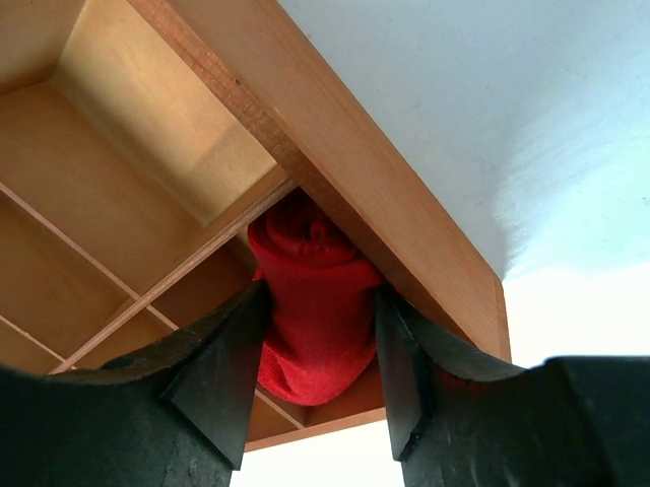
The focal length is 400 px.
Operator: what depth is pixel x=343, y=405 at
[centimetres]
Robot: 15.2 cm
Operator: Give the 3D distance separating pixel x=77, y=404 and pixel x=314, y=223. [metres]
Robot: 0.074 m
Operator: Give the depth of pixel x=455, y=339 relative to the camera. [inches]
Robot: 3.6 in
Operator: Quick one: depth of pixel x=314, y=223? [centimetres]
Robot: 11.2 cm
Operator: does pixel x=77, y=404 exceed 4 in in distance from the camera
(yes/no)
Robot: no
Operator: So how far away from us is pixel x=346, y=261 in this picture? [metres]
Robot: 0.107 m
